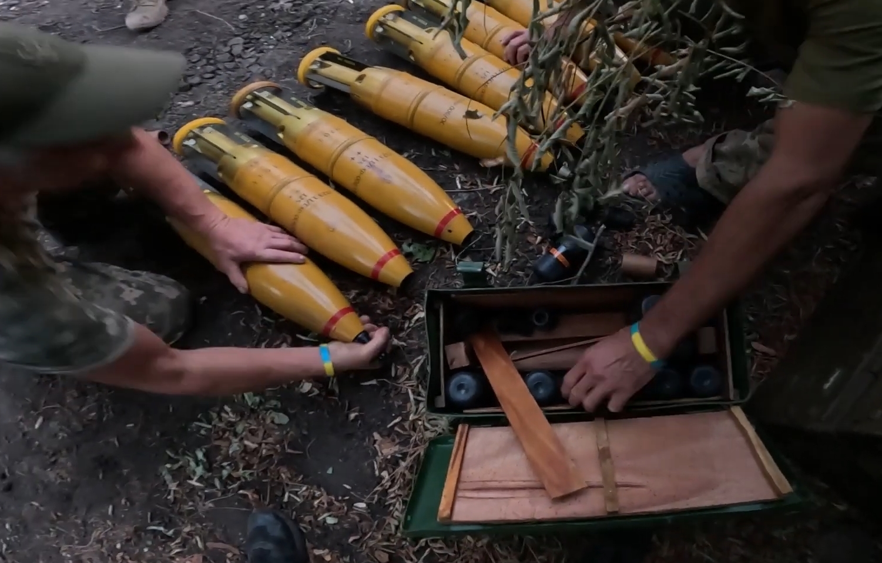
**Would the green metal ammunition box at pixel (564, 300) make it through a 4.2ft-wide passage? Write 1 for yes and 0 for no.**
1

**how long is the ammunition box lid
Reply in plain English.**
close to 1.9ft

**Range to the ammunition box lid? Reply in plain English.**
It's about 4.9ft away.

